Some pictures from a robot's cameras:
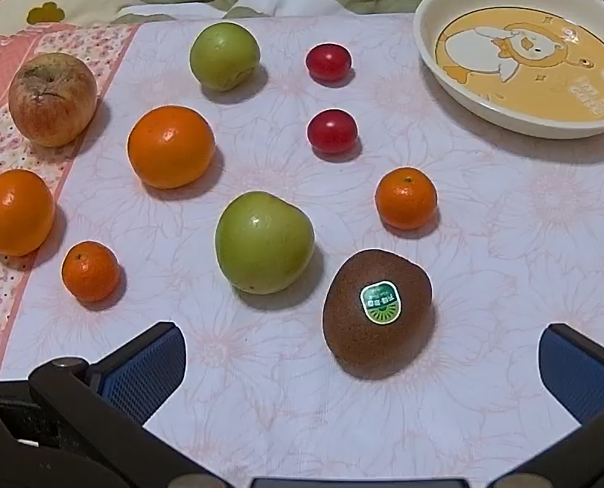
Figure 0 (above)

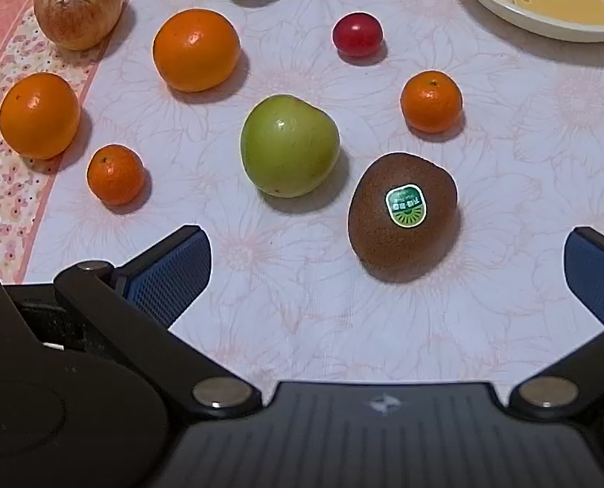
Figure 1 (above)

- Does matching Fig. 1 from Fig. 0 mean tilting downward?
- Yes
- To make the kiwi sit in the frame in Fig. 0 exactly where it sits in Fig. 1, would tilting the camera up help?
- No
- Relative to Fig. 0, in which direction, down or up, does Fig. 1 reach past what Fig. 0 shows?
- Down
